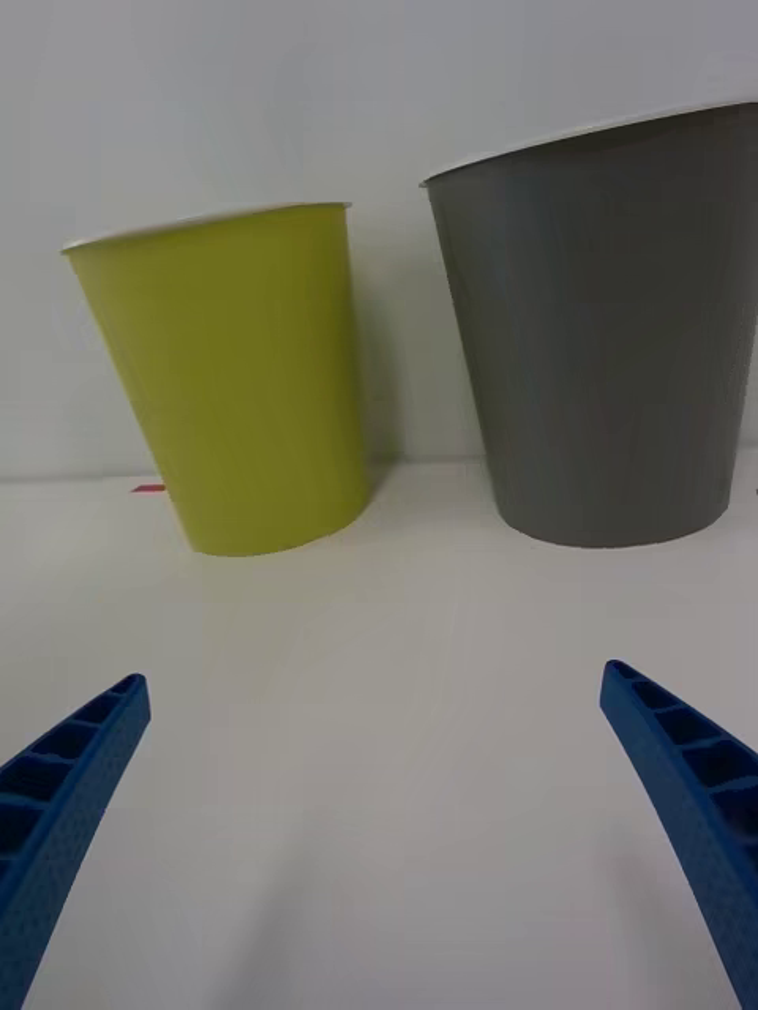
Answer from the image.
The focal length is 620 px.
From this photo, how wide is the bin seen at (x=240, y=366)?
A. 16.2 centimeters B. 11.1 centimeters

A

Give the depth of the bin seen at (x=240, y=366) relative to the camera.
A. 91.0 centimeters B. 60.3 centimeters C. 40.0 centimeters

C

